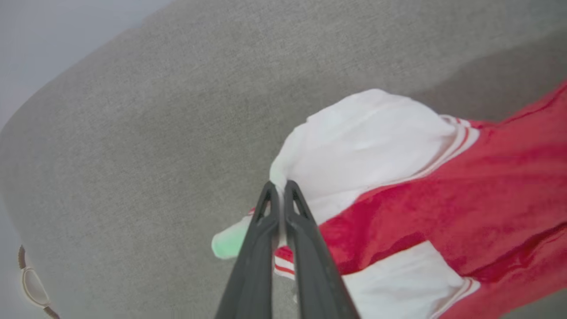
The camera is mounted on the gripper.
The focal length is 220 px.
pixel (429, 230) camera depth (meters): 0.18
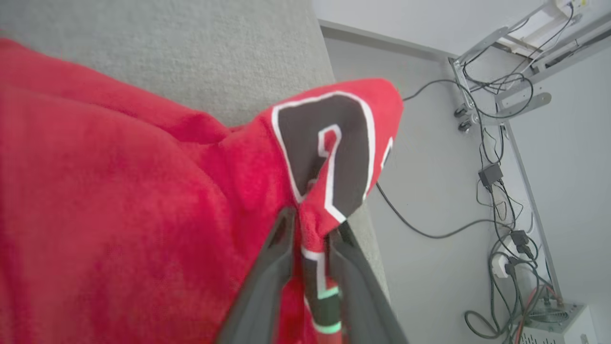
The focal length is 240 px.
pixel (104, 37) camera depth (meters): 0.16
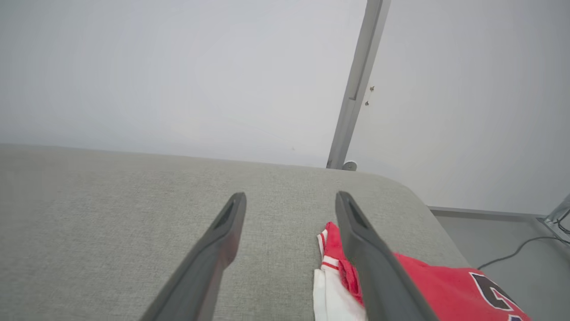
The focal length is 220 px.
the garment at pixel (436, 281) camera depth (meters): 0.22
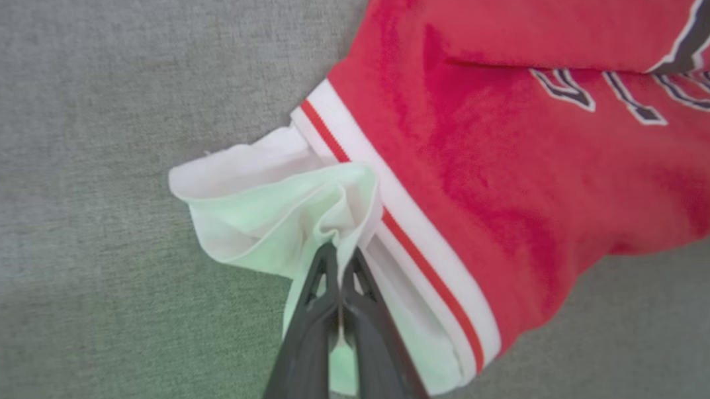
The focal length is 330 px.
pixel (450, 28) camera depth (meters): 0.12
